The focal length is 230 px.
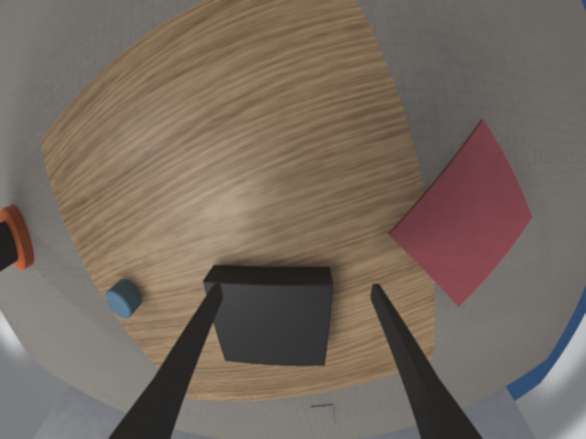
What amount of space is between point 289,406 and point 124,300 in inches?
8.20

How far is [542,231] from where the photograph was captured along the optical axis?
0.439 feet

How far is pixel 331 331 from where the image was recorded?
0.544 feet

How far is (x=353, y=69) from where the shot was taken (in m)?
0.11

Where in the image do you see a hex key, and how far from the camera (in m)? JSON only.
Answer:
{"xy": [331, 411], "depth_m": 0.207}

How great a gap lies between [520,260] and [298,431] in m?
0.34

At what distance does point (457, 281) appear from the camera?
146 mm

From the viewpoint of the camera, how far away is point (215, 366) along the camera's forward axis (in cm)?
18.8

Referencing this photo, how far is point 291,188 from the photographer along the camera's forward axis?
0.436ft

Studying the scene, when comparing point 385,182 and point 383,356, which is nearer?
point 385,182

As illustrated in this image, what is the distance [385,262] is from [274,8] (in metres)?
0.18

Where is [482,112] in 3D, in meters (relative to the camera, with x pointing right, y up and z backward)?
(0.128, 0.072, -0.111)

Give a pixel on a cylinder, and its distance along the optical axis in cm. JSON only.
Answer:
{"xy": [124, 298], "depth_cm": 14.3}

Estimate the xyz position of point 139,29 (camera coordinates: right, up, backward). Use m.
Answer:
(-0.107, 0.133, -0.100)

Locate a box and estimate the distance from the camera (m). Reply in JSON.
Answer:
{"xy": [273, 314], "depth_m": 0.135}

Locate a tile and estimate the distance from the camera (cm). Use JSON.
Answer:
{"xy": [465, 218], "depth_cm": 13.1}

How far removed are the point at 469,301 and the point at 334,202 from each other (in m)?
0.16

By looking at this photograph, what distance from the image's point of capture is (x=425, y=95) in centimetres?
11.2

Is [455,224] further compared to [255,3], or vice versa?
[455,224]

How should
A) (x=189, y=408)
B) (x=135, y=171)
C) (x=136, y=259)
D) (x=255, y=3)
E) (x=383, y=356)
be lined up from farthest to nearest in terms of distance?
(x=189, y=408) → (x=383, y=356) → (x=136, y=259) → (x=135, y=171) → (x=255, y=3)

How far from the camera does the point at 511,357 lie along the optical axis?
0.19m
